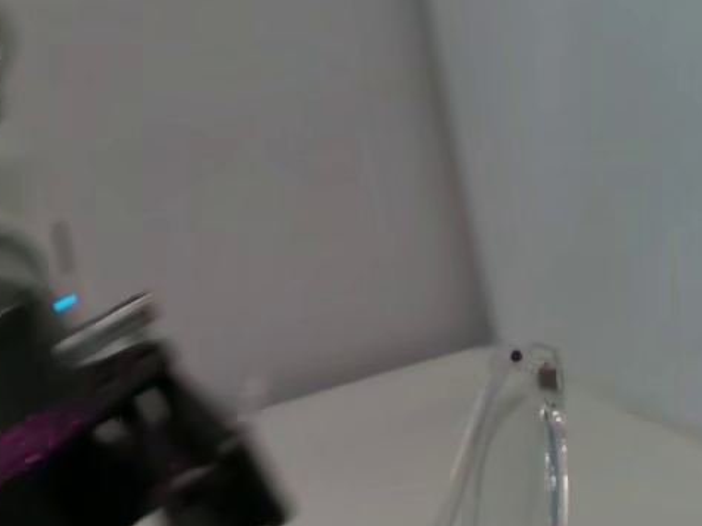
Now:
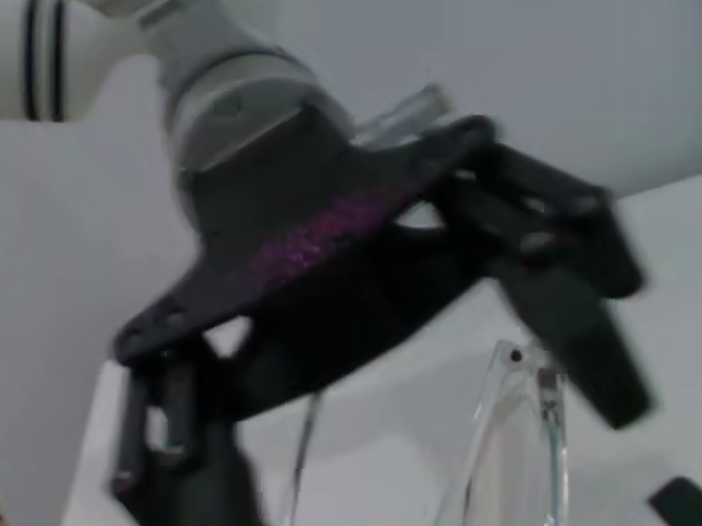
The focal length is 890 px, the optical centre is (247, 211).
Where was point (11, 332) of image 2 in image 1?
out of view
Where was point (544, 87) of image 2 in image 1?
[306, 274]
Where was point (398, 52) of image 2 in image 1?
[171, 233]
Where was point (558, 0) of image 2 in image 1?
[317, 196]
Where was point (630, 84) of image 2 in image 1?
[381, 275]
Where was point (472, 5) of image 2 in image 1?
[241, 194]
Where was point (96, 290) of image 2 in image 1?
out of view
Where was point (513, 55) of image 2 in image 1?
[278, 242]
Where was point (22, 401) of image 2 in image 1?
out of view
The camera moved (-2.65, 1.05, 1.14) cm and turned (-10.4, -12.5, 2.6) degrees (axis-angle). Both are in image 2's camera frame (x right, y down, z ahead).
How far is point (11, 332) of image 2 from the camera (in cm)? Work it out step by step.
In image 1: out of view, so can't triangulate
Depth ≈ 78.7 cm
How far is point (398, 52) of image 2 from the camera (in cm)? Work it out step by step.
In image 1: (171, 233)
Lens distortion: small
Corrected for the turn = (171, 233) rotated by (10.4, 12.5, -2.6) degrees = (364, 68)
Parallax in x = 364 − 398 = -34 px
Pixels from centre = 364 − 247 = 117 px
Depth = (focal length × move right − pixels from centre × move ahead) / parallax = (890 × (-2.65) − 117 × 1.14) / (-34) = (-2358.5 − 133.38) / (-34) = -2491.88 / (-34) = 73.3 cm
